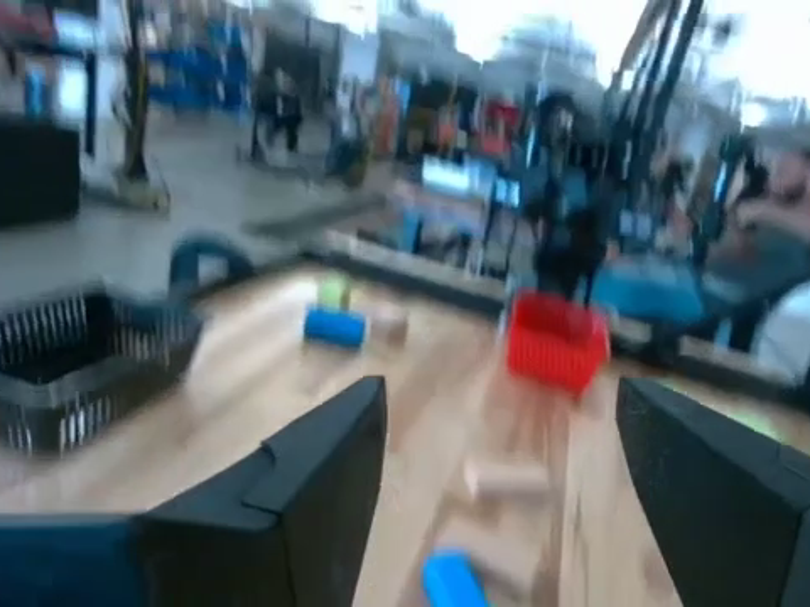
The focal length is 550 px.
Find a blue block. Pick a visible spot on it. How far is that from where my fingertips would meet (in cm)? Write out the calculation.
Where the fingertips would meet: at (512, 404), depth ≈ 11.0 cm
Blue block: at (334, 327), depth ≈ 57.9 cm
Ahead = object depth − fingertip depth = 57.9 − 11.0 = 46.9 cm
Right of the fingertips ≈ -14.4 cm
Down from the fingertips ≈ 0.1 cm
Distance = √(ahead² + right² + down²) = √(46.9² + (-14.4)² + 0.1²) = 49.1 cm
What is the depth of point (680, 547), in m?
0.084
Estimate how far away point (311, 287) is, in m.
0.730
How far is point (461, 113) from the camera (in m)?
3.453
